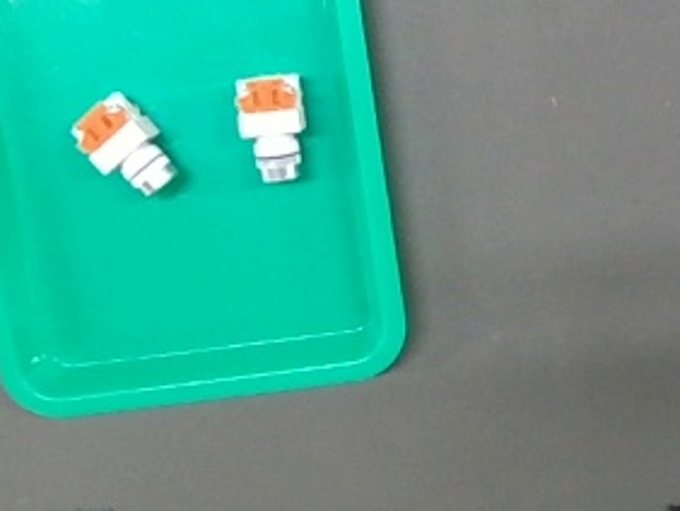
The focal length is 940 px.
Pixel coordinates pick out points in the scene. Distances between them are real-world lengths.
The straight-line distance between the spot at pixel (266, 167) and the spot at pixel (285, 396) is 163 mm.
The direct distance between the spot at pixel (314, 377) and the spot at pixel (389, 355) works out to 50 mm.
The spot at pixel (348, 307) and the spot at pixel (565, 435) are 173 mm apart.
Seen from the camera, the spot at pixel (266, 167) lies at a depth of 580 mm.
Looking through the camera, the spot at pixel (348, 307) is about 622 mm away.
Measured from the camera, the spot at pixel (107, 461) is 670 mm away.
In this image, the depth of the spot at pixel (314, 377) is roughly 610 mm.
